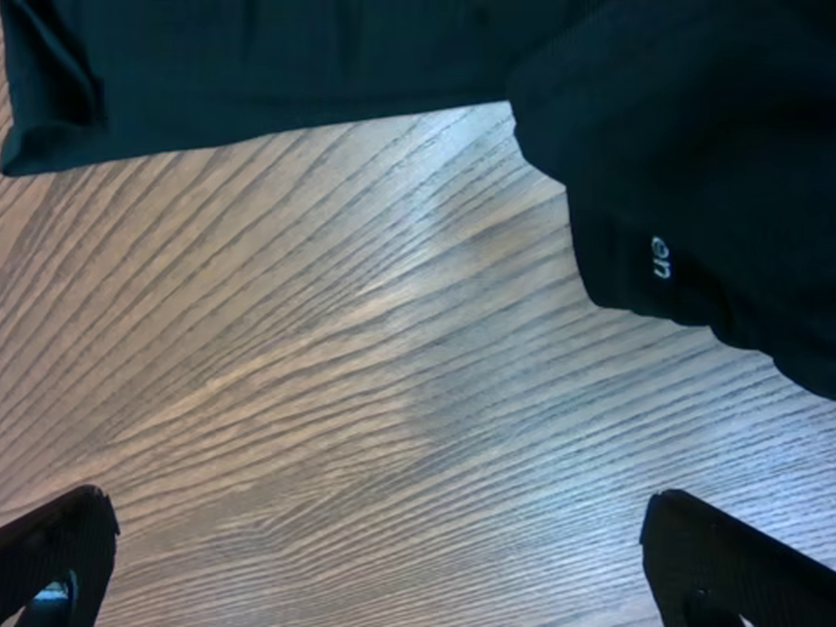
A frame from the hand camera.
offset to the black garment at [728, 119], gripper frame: Right: 7.9cm; up: 5.8cm; forward: 6.2cm
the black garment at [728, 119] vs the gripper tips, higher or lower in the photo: Higher
